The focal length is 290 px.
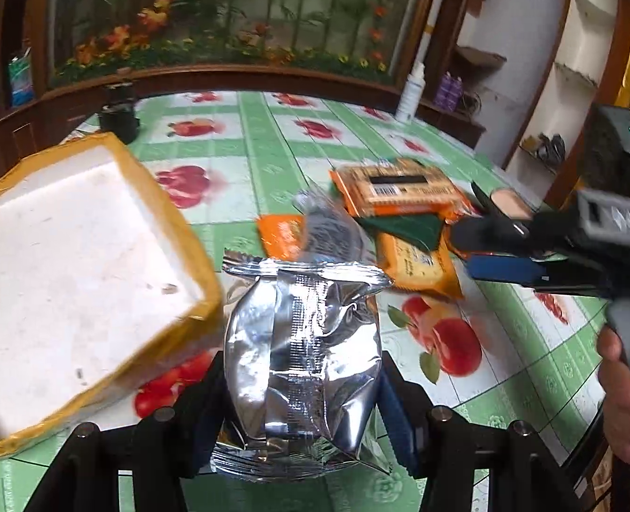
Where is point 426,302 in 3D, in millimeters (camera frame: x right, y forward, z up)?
(93, 227, -37)

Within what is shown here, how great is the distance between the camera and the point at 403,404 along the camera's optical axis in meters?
0.078

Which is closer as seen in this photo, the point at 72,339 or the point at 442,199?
the point at 72,339

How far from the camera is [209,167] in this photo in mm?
311

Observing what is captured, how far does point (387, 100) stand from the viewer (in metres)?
1.364

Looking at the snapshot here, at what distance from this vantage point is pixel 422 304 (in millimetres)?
225

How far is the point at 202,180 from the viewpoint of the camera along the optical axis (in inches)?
11.35

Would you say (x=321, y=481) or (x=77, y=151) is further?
(x=77, y=151)

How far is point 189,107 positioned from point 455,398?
60.5 cm

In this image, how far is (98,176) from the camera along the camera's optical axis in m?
0.254

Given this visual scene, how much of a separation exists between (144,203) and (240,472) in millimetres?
222

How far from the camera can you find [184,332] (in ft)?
0.405

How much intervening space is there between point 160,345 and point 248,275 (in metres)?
0.056

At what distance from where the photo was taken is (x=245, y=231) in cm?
24.2

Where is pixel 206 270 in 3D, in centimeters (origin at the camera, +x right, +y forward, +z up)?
(-5.7, 14.5, -0.7)

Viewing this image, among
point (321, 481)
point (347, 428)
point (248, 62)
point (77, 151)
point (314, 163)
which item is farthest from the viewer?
point (248, 62)

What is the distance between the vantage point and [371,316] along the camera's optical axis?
0.364 feet

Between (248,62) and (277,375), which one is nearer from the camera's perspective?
(277,375)

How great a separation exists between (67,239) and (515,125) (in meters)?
1.896

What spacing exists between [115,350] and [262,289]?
11.4cm

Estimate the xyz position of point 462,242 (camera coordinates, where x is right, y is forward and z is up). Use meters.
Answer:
(0.076, 0.136, 0.008)

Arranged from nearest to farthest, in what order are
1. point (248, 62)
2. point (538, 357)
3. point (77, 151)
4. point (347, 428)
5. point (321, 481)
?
point (347, 428) → point (321, 481) → point (538, 357) → point (77, 151) → point (248, 62)

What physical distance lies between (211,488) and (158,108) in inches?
23.57
